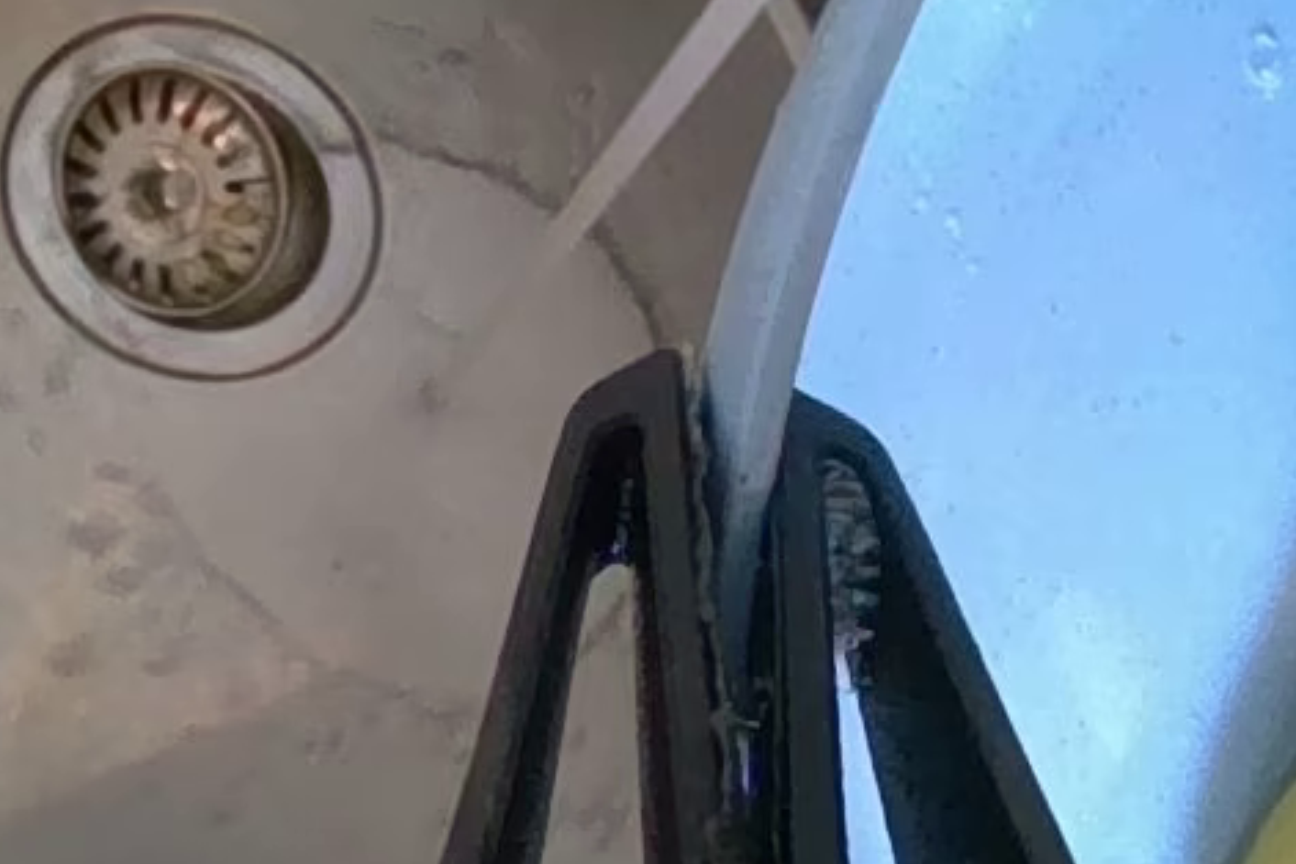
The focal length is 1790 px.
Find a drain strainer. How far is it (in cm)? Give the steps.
Location: (188, 193)
Edge pixels: (6, 199), (375, 199)
Size in pixels = 375 − 6 = 369 px
True size ≈ 11.3 cm
Distance = focal length × true size ÷ size in pixels = 1790 × 11.3 ÷ 369 = 54.8 cm
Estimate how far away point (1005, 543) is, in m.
0.183
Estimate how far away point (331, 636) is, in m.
0.529
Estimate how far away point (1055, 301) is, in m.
0.179
